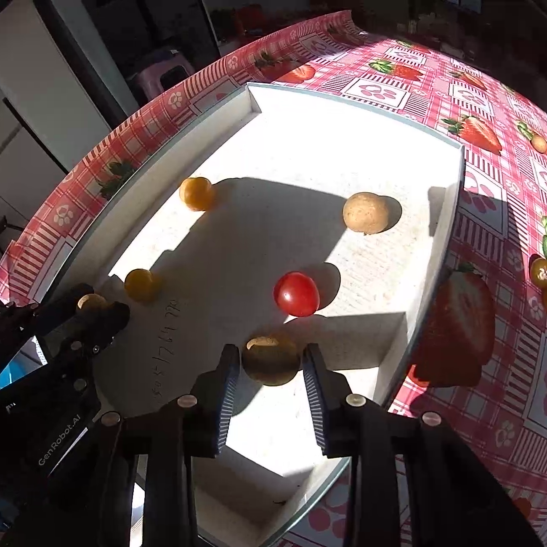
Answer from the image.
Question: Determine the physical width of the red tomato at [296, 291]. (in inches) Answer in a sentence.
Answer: A grasp on the red tomato at [296, 291] requires a jaw opening of about 1 inch.

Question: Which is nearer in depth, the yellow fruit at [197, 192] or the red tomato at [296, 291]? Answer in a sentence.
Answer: Of the yellow fruit at [197, 192] and the red tomato at [296, 291], the camera is closer to the red tomato.

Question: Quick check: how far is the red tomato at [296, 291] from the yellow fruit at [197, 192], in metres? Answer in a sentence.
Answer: A string stretched from the red tomato at [296, 291] to the yellow fruit at [197, 192] would measure 0.10 metres.

